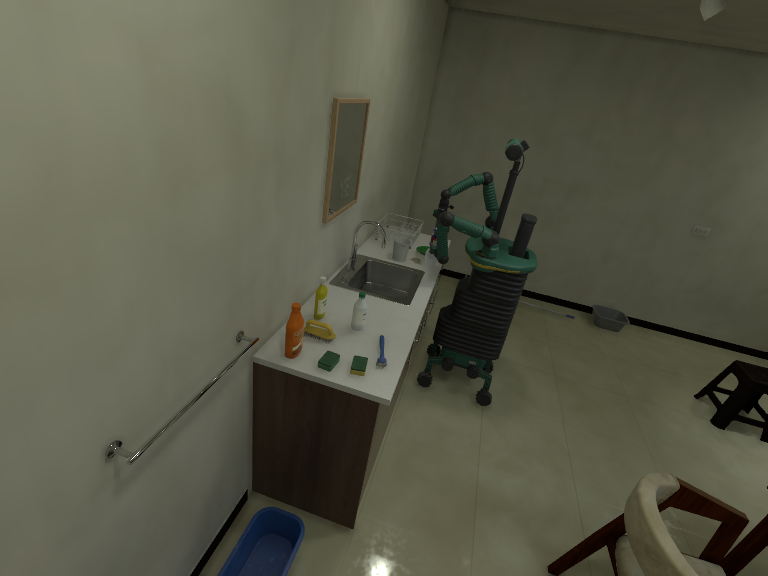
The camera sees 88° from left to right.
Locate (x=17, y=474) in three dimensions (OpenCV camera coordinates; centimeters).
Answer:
(-74.6, 38.0, 80.4)

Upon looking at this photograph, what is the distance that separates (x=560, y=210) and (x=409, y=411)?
2868 millimetres

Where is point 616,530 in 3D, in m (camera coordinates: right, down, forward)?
(1.038, 1.082, 1.764)

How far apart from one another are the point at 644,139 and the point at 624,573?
12.347ft

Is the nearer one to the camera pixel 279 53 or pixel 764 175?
pixel 279 53

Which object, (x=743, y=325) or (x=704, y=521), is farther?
(x=743, y=325)

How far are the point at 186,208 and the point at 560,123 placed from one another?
397.3 centimetres

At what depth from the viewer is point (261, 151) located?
53.19 inches

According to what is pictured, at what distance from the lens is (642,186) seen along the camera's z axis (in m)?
4.006

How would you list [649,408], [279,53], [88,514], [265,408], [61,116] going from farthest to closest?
[649,408] → [265,408] → [279,53] → [88,514] → [61,116]

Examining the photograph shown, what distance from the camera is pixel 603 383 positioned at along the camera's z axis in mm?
3491

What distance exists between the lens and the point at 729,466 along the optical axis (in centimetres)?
284.5

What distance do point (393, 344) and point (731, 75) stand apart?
4003 mm

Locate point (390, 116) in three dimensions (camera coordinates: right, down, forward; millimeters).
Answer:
(46, -1227, 2826)

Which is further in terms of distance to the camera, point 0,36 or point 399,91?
point 399,91

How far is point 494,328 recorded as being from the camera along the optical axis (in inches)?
109.59

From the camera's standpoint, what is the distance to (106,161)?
811 millimetres

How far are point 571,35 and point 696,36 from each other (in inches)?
38.02

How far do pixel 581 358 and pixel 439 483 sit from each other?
2.188 m

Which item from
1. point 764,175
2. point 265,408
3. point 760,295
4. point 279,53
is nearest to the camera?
point 279,53

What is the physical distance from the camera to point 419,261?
290.7cm

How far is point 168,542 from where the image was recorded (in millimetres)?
1440

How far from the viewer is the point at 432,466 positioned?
8.003ft
